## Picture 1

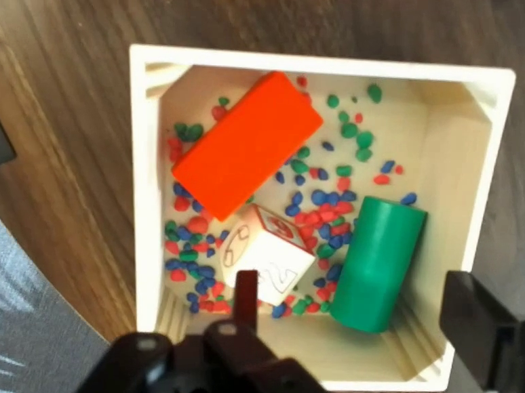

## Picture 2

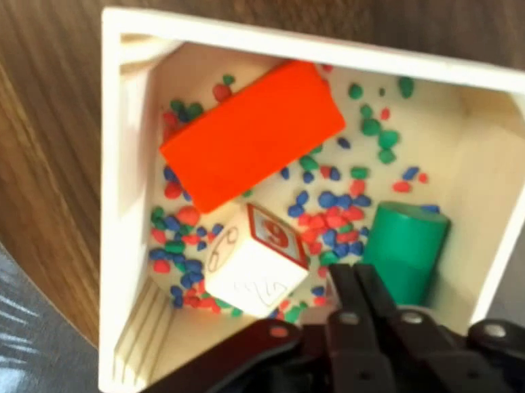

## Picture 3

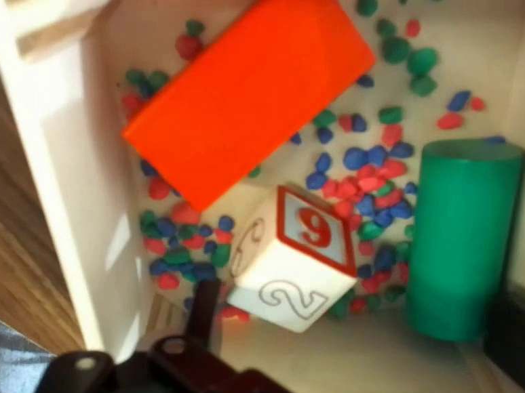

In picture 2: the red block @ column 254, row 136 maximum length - 6.0 centimetres.
